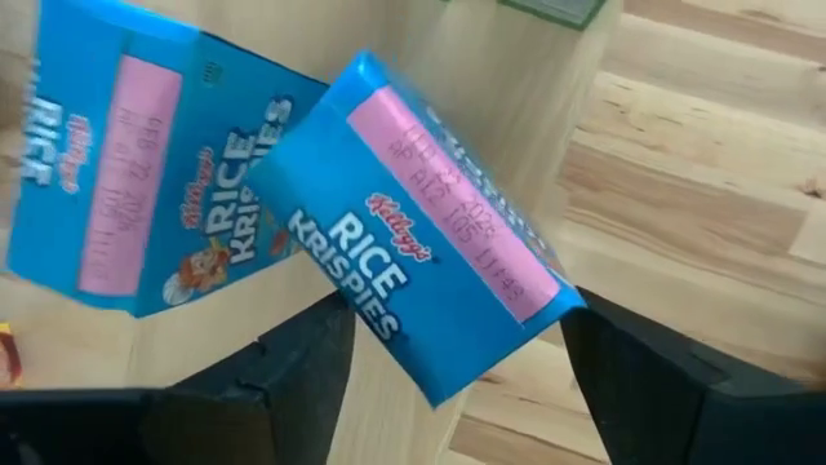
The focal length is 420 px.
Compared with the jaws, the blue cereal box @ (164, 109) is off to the left.
